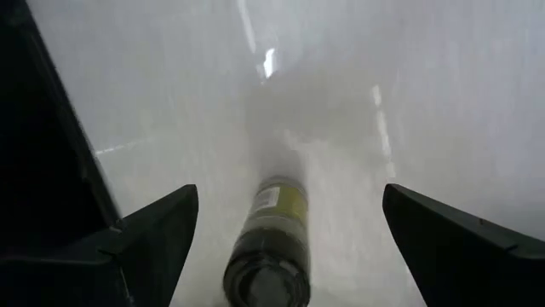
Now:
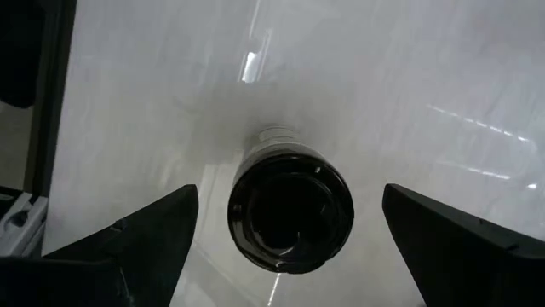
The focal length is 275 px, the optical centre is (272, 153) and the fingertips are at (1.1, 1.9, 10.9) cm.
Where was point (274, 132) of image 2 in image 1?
[272, 197]
